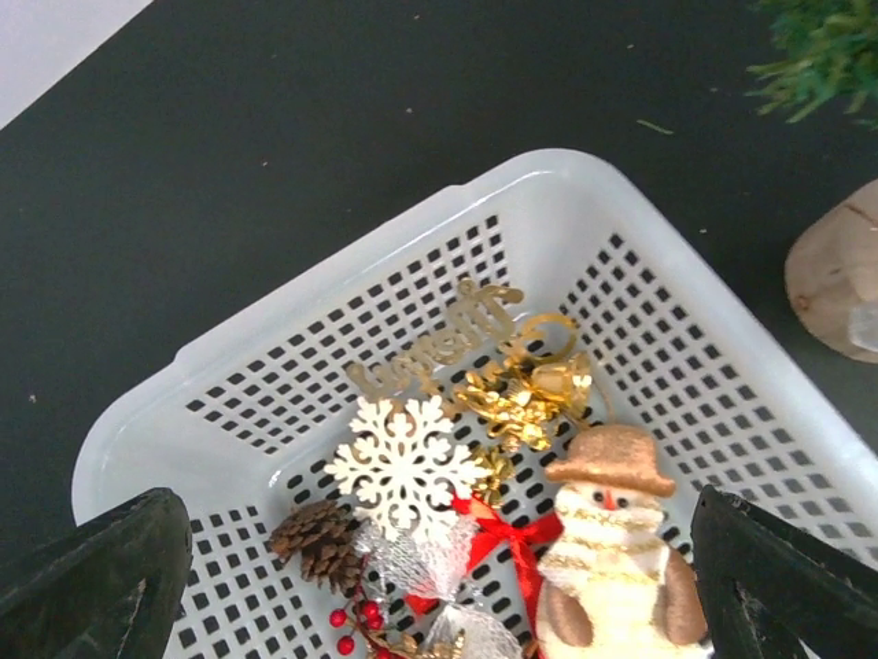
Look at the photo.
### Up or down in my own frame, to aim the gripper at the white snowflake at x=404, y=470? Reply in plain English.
In the tool frame, the vertical direction toward the white snowflake at x=404, y=470 is down.

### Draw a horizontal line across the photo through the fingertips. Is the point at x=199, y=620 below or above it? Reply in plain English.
In the photo, the point at x=199, y=620 is below the fingertips.

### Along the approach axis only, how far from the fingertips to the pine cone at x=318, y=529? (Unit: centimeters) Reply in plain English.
The remaining forward travel before the fingers are even with the pine cone at x=318, y=529 is 12.3 centimeters.

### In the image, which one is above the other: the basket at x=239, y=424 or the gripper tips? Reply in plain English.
In the image, the basket at x=239, y=424 is above the gripper tips.

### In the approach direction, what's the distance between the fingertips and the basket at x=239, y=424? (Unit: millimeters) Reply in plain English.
The forward offset of the basket at x=239, y=424 from the gripper's fingertips along the approach axis is 141 millimeters.

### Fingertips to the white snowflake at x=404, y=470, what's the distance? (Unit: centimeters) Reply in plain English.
The gap between the jaw tips and the white snowflake at x=404, y=470 is about 19.0 centimeters.

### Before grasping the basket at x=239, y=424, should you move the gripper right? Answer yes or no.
no

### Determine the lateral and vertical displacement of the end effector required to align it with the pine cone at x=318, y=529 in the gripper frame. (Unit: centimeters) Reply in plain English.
To line the gripper up with the pine cone at x=318, y=529 in its own frame, it should move 6.2 centimeters left and 12.8 centimeters down.

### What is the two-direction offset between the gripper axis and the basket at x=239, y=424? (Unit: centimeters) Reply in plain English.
The alignment correction needed for the basket at x=239, y=424 in the gripper frame is 10.0 centimeters left and 8.0 centimeters down.

